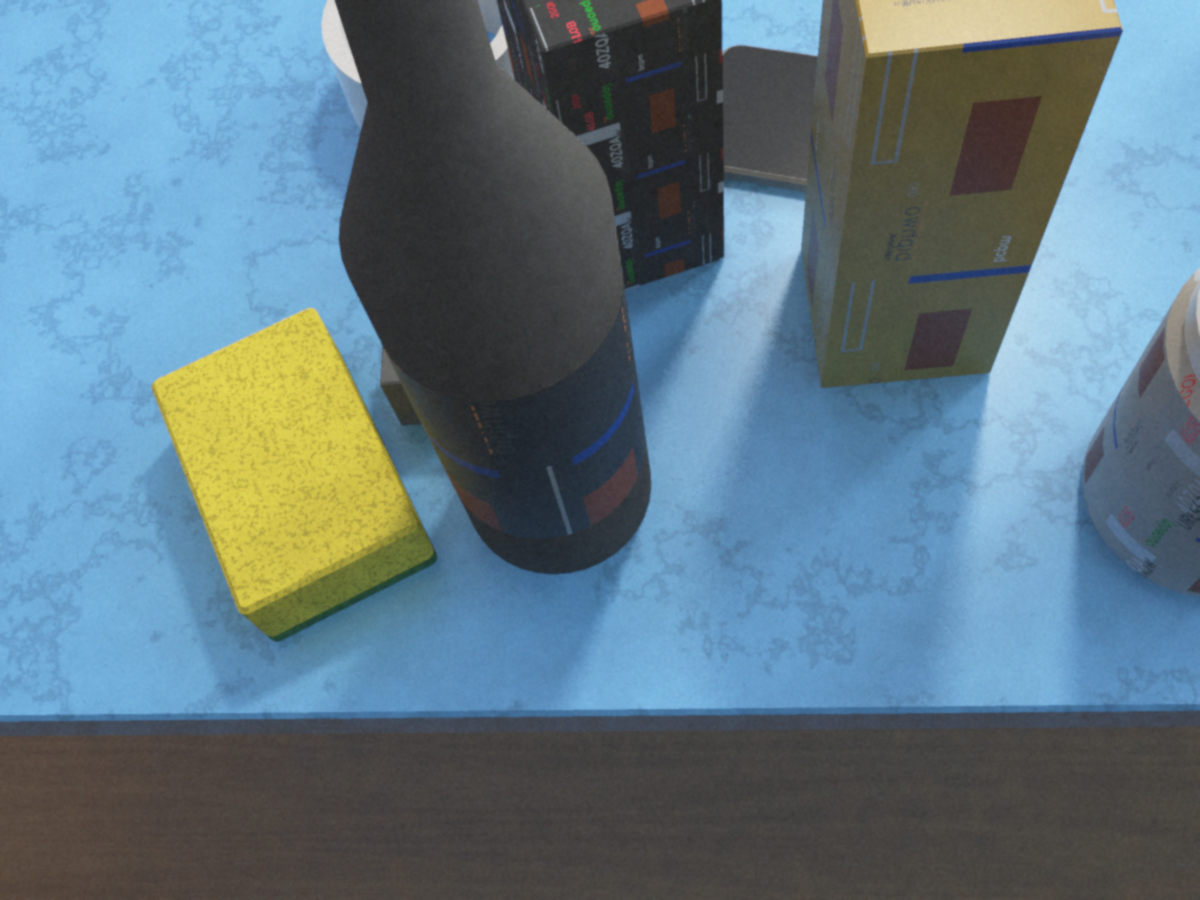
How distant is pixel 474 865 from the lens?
1137 mm

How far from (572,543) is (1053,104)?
222 mm

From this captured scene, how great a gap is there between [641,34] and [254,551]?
232mm

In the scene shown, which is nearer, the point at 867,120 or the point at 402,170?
the point at 402,170

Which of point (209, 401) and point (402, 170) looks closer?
point (402, 170)

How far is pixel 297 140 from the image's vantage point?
60.4 centimetres

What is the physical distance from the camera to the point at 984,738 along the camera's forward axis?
3.747 ft

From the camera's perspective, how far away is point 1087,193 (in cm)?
54.9

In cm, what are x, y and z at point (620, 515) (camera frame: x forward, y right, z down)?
(47.4, 0.8, 2.5)

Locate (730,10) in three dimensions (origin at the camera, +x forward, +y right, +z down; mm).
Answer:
(612, 63, -213)

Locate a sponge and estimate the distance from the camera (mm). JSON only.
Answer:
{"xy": [291, 476], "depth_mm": 484}

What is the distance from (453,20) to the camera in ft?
0.88

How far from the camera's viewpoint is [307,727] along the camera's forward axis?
499 millimetres

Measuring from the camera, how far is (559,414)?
380 millimetres

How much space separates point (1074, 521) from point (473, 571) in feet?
0.77

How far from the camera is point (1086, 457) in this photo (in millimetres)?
487

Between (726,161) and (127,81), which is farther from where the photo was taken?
(127,81)

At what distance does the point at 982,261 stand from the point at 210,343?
0.33 meters
